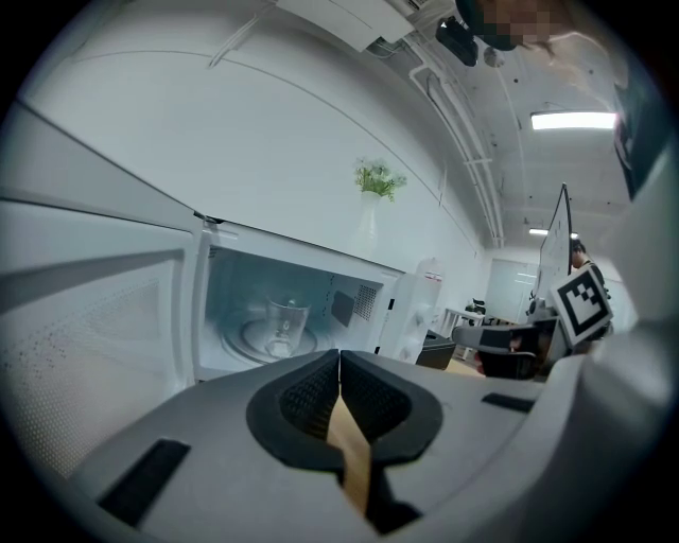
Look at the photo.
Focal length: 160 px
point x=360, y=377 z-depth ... 3.2in
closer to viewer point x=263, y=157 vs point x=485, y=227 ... point x=263, y=157
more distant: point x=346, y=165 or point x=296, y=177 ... point x=346, y=165
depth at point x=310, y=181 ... 36.1in
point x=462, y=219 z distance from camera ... 94.9in
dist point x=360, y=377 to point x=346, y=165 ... 50.1in
